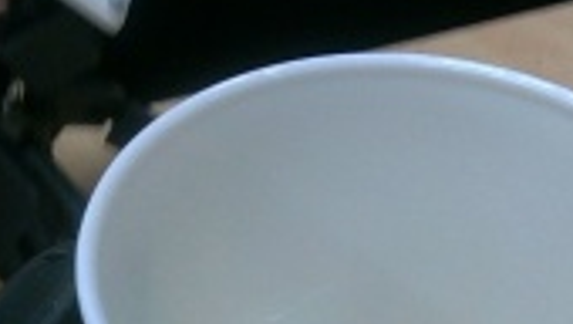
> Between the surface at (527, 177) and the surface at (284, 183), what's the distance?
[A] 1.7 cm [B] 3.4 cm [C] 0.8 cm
B
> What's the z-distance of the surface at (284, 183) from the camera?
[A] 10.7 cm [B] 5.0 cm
A
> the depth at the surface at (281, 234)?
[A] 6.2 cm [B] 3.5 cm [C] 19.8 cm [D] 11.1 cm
D
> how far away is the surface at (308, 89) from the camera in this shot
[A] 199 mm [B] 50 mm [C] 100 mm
C
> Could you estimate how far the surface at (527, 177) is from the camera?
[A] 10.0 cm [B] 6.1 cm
A
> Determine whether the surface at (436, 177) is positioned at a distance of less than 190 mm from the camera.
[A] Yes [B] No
A
